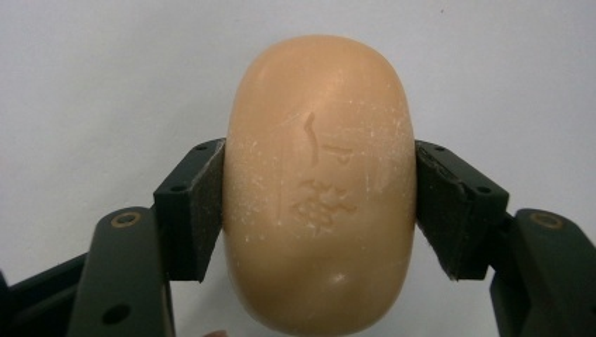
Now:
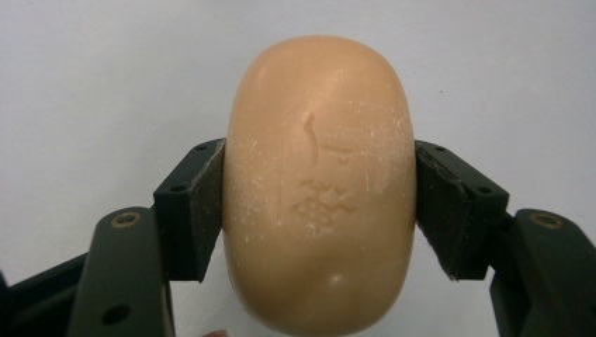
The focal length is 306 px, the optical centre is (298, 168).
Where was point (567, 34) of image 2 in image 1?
out of view
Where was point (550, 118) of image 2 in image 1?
[562, 43]
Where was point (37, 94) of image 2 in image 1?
out of view
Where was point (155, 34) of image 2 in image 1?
out of view
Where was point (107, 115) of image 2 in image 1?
[66, 29]
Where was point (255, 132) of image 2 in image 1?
moved
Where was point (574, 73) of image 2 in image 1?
out of view
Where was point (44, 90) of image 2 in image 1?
out of view
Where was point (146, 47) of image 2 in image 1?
out of view
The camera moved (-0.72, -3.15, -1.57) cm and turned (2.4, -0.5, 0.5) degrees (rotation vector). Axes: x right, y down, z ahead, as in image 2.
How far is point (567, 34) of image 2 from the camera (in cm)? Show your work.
In image 1: out of view, so can't triangulate
Depth by eye ≈ 19.2 cm
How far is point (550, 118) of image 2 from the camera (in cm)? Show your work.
In image 1: (562, 43)
Lens distortion: small
With the camera's turn undone = (562, 43) rotated by (-2.4, 0.5, -0.5) degrees = (561, 55)
Parallax in y = 55 - 118 = -63 px
Pixels from centre = 55 - 168 = -113 px
Depth = (focal length · move down - pixels from centre · move ahead) / parallax = (306 · (-3.15) - (-113) · (-1.57)) / (-63) = (-963.9 - 177.41) / (-63) = -1141.31 / (-63) = 18.1 cm
